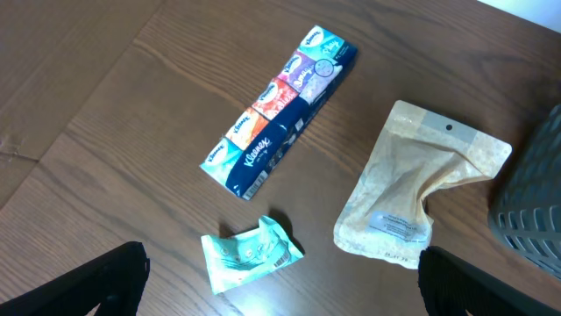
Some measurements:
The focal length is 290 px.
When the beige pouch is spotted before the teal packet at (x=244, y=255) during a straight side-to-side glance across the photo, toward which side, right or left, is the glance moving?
left
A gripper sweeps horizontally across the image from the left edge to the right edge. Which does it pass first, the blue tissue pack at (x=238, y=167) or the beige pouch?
the blue tissue pack
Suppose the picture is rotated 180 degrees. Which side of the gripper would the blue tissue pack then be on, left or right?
right
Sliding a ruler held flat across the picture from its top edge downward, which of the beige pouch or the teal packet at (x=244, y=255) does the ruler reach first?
the beige pouch
